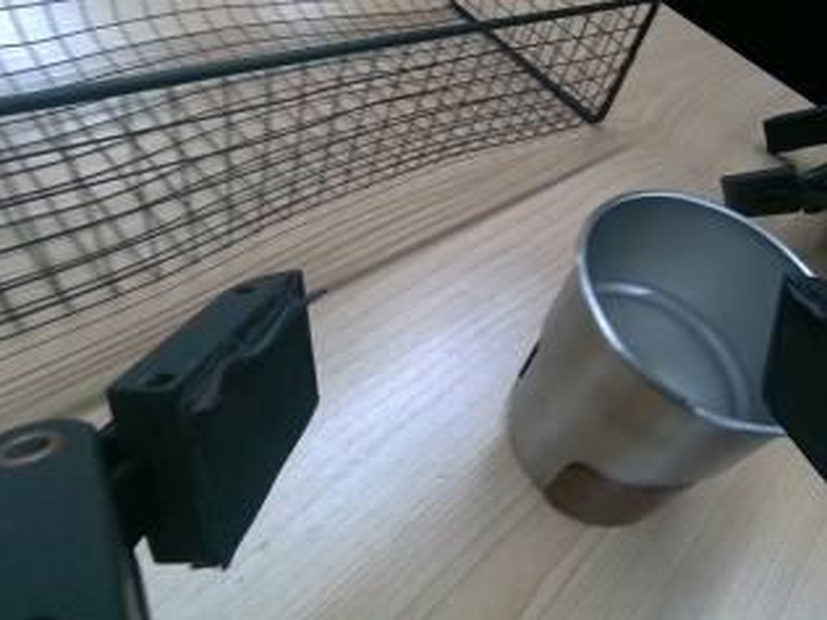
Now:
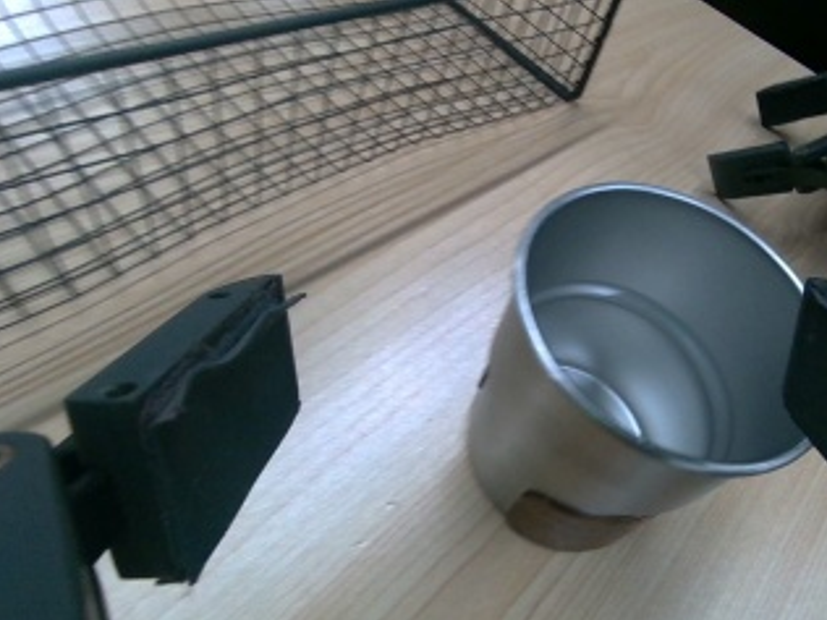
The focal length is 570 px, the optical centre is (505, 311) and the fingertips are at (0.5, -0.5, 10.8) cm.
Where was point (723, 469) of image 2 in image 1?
[755, 429]
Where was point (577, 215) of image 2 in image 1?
[621, 218]
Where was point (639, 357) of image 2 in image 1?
[668, 351]
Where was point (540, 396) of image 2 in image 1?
[598, 366]
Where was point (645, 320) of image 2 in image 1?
[674, 319]
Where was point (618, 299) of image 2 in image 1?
[651, 298]
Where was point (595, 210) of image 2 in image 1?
[637, 214]
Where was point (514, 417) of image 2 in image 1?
[567, 391]
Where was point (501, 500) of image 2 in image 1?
[541, 477]
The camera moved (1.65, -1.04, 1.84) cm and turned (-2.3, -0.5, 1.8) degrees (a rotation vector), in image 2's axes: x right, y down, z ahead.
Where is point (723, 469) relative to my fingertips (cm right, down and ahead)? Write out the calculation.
Same point in image 1: (755, 429)
Lens distortion: small
Corrected for the turn = (755, 429) rotated by (2.3, 0.5, -1.8) degrees = (762, 398)
Disparity in y = 398 - 469 = -71 px
Pixels from centre = 398 - 311 = 87 px
Depth = (focal length * move down - pixels from centre * move ahead) / disparity = (570 * (-1.04) - 87 * 1.84) / (-71) = (-592.8 - 160.08) / (-71) = -752.88 / (-71) = 10.6 cm
Right of the camera = (x - centre x) * depth / focal length = (723 - 505) * 10.6 / 570 = 4.1 cm
Down from the camera = (y - centre y) * depth / focal length = (469 - 311) * 10.6 / 570 = 2.9 cm
Offset = (right, down, depth) - fingertips = (4.1, 2.9, 10.6) - (0.5, -0.5, 10.8) = (3.6, 3.4, -0.2) cm
If I closed now, would that point be between the fingertips? no
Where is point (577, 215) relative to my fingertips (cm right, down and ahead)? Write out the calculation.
Same point in image 1: (621, 218)
Lens distortion: small
Corrected for the turn = (621, 218) rotated by (2.3, 0.5, -1.8) degrees = (624, 190)
Disparity in x = 624 - 577 = 47 px
Pixels from centre = 624 - 505 = 119 px
Depth = (focal length * move right - pixels from centre * move ahead) / disparity = (570 * 1.65 - 119 * 1.84) / 47 = (940.5 - 218.96) / 47 = 721.54 / 47 = 15.4 cm
Right of the camera = (x - centre x) * depth / focal length = (577 - 505) * 15.4 / 570 = 1.9 cm
Down from the camera = (y - centre y) * depth / focal length = (215 - 311) * 15.4 / 570 = -2.6 cm
Offset = (right, down, depth) - fingertips = (1.9, -2.6, 15.4) - (0.5, -0.5, 10.8) = (1.4, -2.1, 4.6) cm
If I closed now, would that point be between the fingertips? no
